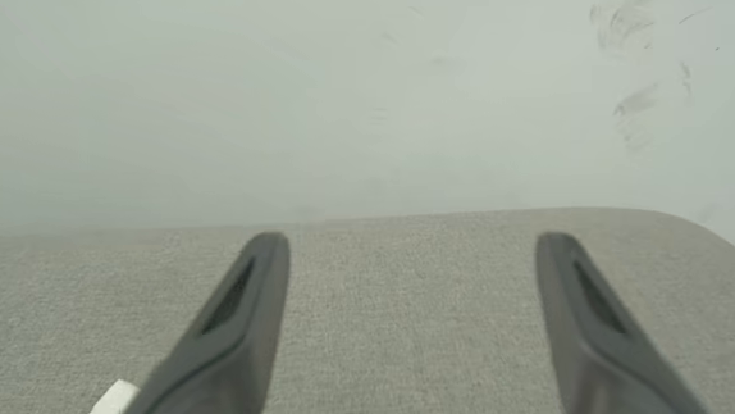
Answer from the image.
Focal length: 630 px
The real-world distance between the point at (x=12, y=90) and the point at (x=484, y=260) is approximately 0.468 m.
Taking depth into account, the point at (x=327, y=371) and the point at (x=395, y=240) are 0.145 m apart.
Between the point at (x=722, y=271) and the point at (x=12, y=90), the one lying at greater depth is the point at (x=12, y=90).
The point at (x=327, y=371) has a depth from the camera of 0.314 m.
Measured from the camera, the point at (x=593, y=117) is 0.640 m away.
